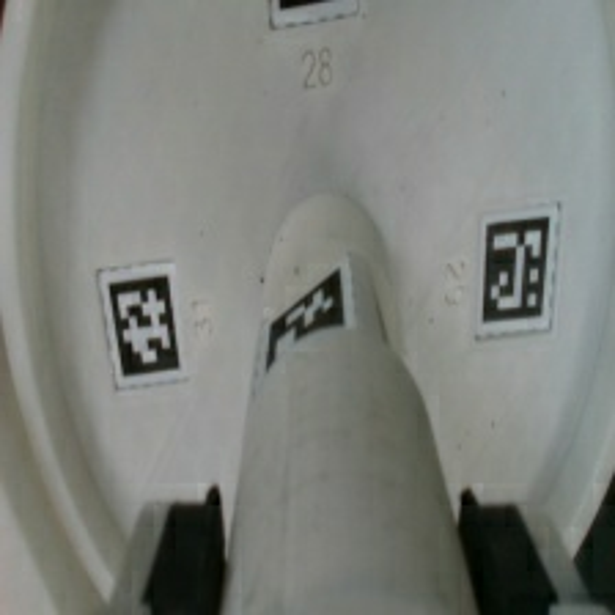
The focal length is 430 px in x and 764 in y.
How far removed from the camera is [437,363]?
14.8cm

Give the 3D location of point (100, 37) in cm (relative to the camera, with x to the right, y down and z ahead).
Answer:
(-6.0, -4.2, 12.3)

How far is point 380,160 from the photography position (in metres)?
0.132

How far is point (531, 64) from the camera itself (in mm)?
126

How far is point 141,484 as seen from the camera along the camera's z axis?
0.520 ft

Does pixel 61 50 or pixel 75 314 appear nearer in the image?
pixel 61 50

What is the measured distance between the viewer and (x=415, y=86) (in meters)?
0.127

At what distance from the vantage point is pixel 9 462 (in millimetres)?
129

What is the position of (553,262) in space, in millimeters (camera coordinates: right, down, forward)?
(78, -7, 140)

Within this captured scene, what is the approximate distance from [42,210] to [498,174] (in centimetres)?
13.9

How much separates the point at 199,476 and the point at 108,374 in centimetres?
3.7

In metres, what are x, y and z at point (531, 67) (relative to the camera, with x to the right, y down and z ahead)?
(0.064, -0.038, 0.127)

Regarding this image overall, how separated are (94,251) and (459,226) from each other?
4.56 inches

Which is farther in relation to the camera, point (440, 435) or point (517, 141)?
point (440, 435)

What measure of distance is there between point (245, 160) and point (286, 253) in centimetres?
2.1

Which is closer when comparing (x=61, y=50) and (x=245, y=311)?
(x=61, y=50)

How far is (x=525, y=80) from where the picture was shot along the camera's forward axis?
0.127 m

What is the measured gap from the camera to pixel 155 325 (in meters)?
0.144

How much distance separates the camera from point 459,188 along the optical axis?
5.29 inches

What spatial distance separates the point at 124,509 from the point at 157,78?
0.089 m

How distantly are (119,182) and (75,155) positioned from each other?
13 mm
